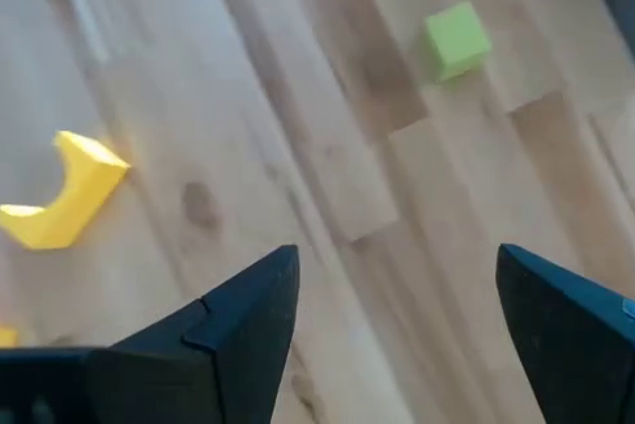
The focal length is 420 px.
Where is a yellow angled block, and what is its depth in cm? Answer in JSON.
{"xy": [68, 190], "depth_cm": 22.8}
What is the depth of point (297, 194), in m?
0.259
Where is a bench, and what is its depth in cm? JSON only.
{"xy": [327, 149], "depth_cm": 26.2}
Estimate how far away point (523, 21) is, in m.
0.272
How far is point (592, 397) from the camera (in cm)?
6.9
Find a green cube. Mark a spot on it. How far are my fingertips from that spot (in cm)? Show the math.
Where the fingertips would meet: pixel (403, 261), depth ≈ 10.9 cm
Green cube: pixel (455, 42), depth ≈ 24.1 cm
Forward = object depth − fingertip depth = 24.1 − 10.9 = 13.2 cm
Right of the fingertips ≈ 4.2 cm
Down from the fingertips ≈ -10.2 cm
Total distance = √(forward² + right² + down²) = √(13.2² + 4.2² + (-10.2)²) = 17.2 cm
